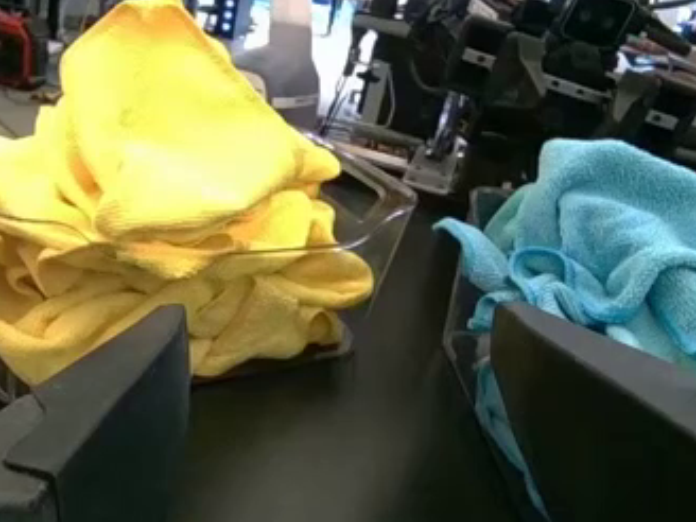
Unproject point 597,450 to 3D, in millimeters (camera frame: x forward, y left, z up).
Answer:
(81, -27, -21)

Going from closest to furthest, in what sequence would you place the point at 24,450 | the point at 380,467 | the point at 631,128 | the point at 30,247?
the point at 24,450
the point at 30,247
the point at 380,467
the point at 631,128

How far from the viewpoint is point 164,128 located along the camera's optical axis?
1.038 feet

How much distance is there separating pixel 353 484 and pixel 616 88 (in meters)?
0.373

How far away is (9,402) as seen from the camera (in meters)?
0.321

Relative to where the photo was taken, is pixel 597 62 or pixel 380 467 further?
pixel 597 62

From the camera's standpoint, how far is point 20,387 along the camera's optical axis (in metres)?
0.325

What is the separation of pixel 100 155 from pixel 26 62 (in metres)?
3.947

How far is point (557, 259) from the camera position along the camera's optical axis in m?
0.334

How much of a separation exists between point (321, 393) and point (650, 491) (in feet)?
1.099

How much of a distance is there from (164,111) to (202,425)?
0.158m

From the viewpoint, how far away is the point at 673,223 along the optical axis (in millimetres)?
329

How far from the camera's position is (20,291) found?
1.022 ft

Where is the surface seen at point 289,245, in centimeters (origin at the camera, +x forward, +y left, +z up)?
(37.2, 3.3, 0.9)

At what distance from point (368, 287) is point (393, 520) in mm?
145

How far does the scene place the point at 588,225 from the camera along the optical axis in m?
0.336

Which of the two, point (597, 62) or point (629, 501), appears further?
point (597, 62)

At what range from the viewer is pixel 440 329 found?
500 mm

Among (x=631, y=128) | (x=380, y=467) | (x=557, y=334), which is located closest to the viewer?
(x=557, y=334)

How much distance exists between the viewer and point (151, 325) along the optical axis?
9.3cm

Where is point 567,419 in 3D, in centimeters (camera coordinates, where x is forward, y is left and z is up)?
(8.7, -2.6, -1.9)

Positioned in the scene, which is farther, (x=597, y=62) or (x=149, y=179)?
(x=597, y=62)

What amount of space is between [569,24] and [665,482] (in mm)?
537
